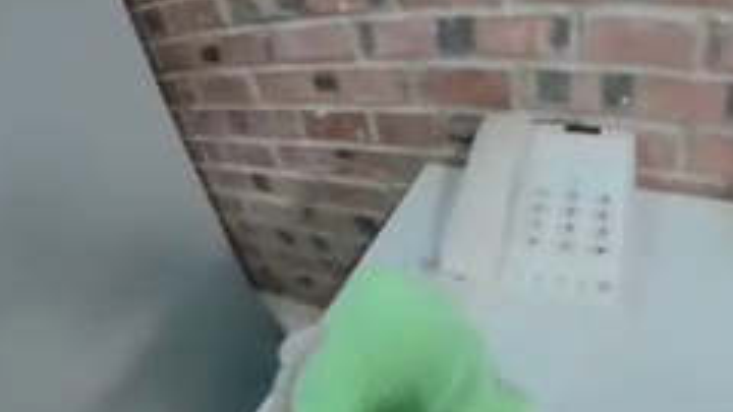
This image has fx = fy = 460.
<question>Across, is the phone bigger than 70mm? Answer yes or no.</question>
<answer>yes</answer>
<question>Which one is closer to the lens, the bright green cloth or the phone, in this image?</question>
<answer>I'd say the bright green cloth.</answer>
